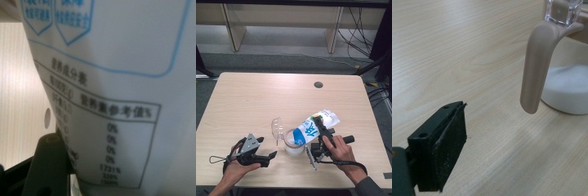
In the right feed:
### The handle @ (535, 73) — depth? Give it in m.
0.111 m

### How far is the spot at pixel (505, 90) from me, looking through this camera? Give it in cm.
18.7 cm

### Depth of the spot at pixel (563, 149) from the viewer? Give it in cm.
13.7 cm

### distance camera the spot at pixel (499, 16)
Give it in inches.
12.4 in

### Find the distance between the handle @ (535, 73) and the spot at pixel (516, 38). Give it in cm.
16.5 cm

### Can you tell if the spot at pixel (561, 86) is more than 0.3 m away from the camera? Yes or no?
no

